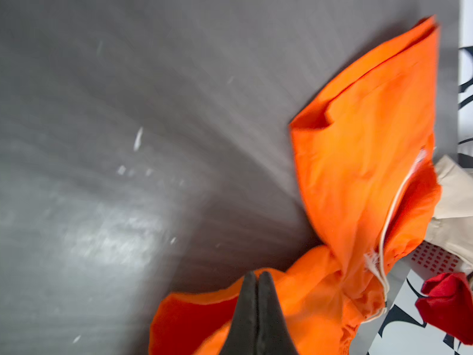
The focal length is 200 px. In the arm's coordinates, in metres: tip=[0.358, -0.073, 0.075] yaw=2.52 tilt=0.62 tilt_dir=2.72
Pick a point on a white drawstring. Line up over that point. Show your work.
White drawstring: at (374, 258)
Spot straight below the gripper: (201, 220)
Offset right in the picture ≈ 0.269 m
Offset up in the picture ≈ -0.153 m
Picture right, in the arm's axes = (cos(yaw), sin(yaw)) = (cos(2.52), sin(2.52)) = (-0.813, 0.582)
Picture up, in the arm's axes = (-sin(yaw), cos(yaw)) = (-0.582, -0.813)
Move = offset right * picture right + offset up * picture up = 0.269 * (-0.813, 0.582) + (-0.153) * (-0.582, -0.813) = (-0.130, 0.281) m
Goal = tip + move = (0.358, -0.073) + (-0.130, 0.281) = (0.228, 0.208) m
Distance to move = sqrt((-0.130)^2 + 0.281^2) = 0.310 m
Lined up before the move (within 0.02 m)? 0.310 >= 0.02, so no
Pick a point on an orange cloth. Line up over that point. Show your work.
Orange cloth: at (362, 131)
Spot straight below the gripper: (201, 220)
Offset right in the picture ≈ 0.171 m
Offset up in the picture ≈ 0.046 m
Picture right, in the arm's axes = (cos(yaw), sin(yaw)) = (cos(2.52), sin(2.52)) = (-0.813, 0.582)
Picture up, in the arm's axes = (-sin(yaw), cos(yaw)) = (-0.582, -0.813)
Move = offset right * picture right + offset up * picture up = 0.171 * (-0.813, 0.582) + 0.046 * (-0.582, -0.813) = (-0.166, 0.062) m
Goal = tip + move = (0.358, -0.073) + (-0.166, 0.062) = (0.192, -0.011) m
Distance to move = sqrt((-0.166)^2 + 0.062^2) = 0.177 m
Lined up before the move (within 0.02 m)? 0.177 >= 0.02, so no
